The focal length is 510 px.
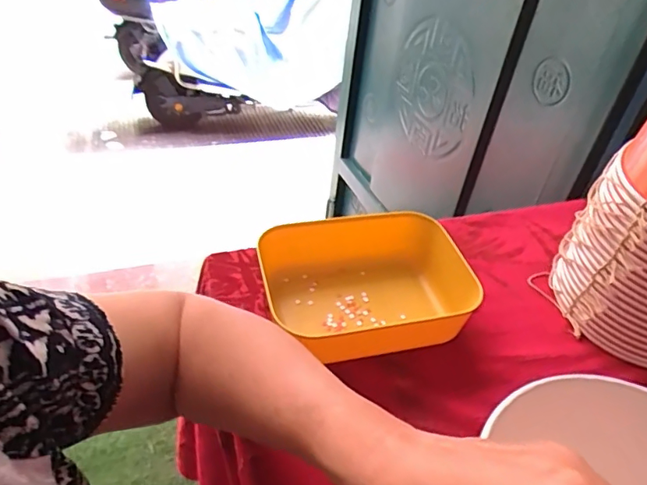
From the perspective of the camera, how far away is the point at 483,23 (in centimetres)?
81.4

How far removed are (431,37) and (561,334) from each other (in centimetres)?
66.2

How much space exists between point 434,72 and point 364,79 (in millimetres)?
324

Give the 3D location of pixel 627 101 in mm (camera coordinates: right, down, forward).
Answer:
(377, -175, 627)

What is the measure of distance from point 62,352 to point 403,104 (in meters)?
0.96

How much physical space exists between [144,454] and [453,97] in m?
1.05

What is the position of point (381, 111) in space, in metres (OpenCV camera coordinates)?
(0.152, -0.341, 1.321)

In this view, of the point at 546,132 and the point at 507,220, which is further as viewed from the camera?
the point at 546,132

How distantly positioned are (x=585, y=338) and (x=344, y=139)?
3.347 feet

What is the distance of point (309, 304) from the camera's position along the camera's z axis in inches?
19.47

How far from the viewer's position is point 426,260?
52.5cm

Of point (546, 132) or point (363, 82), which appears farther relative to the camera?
point (363, 82)

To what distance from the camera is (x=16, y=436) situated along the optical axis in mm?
236

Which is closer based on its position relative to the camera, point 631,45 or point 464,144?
point 631,45

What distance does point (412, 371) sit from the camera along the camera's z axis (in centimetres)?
46.6

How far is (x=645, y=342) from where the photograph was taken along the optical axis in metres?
0.47

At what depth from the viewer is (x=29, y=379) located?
24.6 cm

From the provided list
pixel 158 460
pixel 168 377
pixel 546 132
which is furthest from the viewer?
pixel 158 460

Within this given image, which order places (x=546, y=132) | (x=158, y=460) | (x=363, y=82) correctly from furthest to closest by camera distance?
(x=363, y=82) > (x=158, y=460) > (x=546, y=132)

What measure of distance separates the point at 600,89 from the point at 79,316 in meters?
0.65

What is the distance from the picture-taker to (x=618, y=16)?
0.61m

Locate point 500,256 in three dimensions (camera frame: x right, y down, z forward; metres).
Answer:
(0.204, 0.017, 0.582)

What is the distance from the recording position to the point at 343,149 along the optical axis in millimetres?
1413
